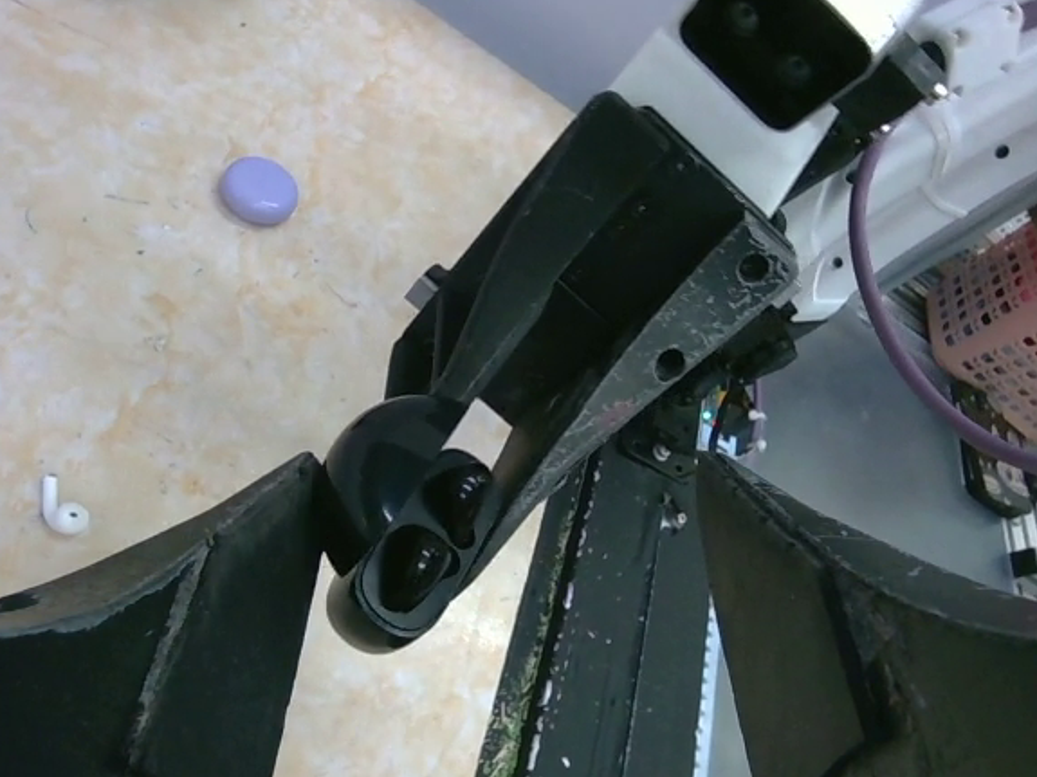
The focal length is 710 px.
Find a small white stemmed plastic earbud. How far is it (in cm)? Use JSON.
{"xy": [65, 512], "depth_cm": 33.5}
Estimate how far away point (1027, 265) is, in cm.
77.9
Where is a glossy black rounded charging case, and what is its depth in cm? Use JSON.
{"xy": [395, 570], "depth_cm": 13.7}
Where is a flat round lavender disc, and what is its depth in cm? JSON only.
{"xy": [260, 191], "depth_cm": 46.3}
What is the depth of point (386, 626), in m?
0.13
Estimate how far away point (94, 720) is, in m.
0.07
